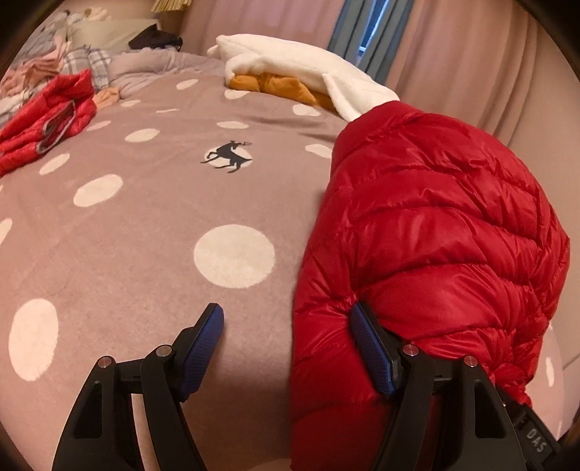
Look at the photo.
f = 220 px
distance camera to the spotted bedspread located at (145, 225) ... 167 millimeters.
